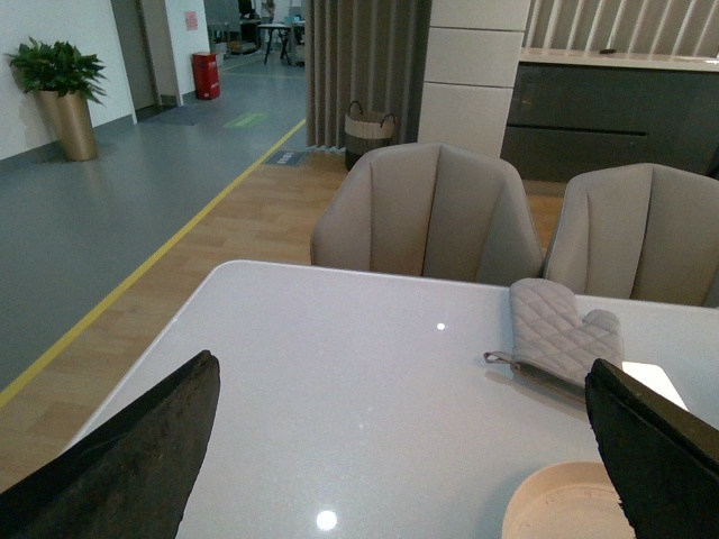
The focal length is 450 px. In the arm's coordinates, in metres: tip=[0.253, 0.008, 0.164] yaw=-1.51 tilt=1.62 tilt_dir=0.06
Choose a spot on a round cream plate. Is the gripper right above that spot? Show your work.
Round cream plate: pixel (567, 510)
Where the gripper would land: below the image
Error right in the image ≈ 0.200 m
Error up in the image ≈ 0.189 m
Image right, in the arm's axes = (cos(yaw), sin(yaw)) = (cos(-1.51), sin(-1.51)) = (0.061, -0.998)
Image up, in the arm's axes = (-sin(yaw), cos(yaw)) = (0.998, 0.061)
Move = error right * image right + error up * image up = 0.200 * (0.061, -0.998) + 0.189 * (0.998, 0.061) = (0.201, -0.188) m
Target = tip + move = (0.253, 0.008) + (0.201, -0.188) = (0.454, -0.180) m
Distance to move = sqrt(0.201^2 + (-0.188)^2) = 0.275 m
Lined up (within 0.02 m)? 0.275 >= 0.02, so no
